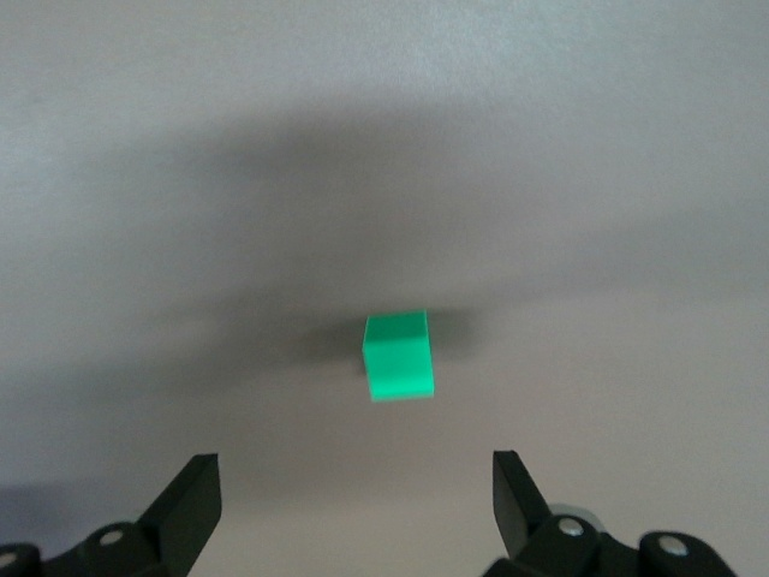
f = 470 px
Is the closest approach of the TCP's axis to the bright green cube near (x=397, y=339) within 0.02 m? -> no
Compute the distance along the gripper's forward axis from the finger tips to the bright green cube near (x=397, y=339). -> In the gripper's forward direction, the gap from the tips to the bright green cube near (x=397, y=339) measures 80 mm.
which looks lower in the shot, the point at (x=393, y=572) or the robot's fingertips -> The point at (x=393, y=572) is lower in the shot.
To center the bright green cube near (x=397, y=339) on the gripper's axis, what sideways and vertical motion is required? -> The alignment correction needed for the bright green cube near (x=397, y=339) in the gripper frame is 17 mm to the right and 25 mm up.
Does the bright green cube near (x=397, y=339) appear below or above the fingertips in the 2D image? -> In the 2D image, the bright green cube near (x=397, y=339) is above the fingertips.
